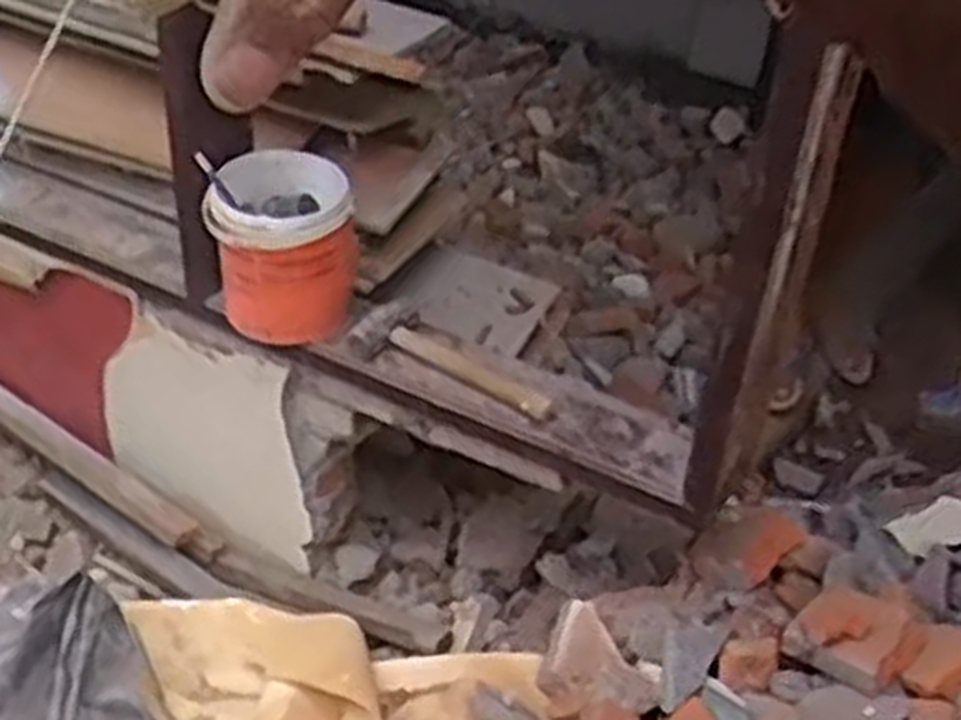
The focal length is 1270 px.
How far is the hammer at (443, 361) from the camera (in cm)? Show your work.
Opposite edges: (353, 326), (554, 409)
Actual span parallel to the image plane ≈ 28.7 cm
Span in the image = √((554 − 353)² + (409 − 326)²) = 217 px
Depth = focal length × actual span / span in the image = 1270 × 28.7 / 217 = 168.0 cm
